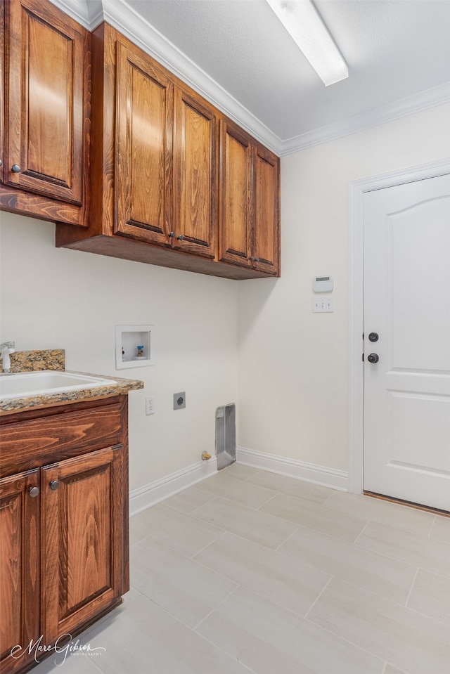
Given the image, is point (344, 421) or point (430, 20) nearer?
point (430, 20)

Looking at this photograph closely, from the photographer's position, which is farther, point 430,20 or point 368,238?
point 368,238

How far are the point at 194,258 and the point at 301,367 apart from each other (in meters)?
1.18

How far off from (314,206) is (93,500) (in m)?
2.30

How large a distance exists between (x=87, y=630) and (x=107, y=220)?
1.58m

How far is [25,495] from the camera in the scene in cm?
113

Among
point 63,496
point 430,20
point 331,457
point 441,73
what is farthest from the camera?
point 331,457

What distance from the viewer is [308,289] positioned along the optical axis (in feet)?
8.74

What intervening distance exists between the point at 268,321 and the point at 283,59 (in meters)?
1.64

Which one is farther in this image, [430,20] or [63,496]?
[430,20]

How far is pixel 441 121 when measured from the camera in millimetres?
2152

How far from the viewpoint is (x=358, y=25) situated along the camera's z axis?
66.4 inches

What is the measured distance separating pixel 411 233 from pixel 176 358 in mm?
1680

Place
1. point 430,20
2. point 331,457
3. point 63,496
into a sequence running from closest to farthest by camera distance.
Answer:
point 63,496
point 430,20
point 331,457

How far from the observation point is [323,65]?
1895 mm

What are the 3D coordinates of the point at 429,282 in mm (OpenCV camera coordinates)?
(1229, -329, 2195)

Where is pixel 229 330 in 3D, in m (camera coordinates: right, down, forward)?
(0.04, -0.05, 2.97)

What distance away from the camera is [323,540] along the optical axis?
1921 millimetres

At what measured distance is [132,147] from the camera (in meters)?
1.65

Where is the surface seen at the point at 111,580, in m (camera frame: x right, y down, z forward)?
(-0.43, 0.92, 1.38)

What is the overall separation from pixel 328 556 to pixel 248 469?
113 centimetres

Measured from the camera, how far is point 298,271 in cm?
271

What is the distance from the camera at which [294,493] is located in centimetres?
246
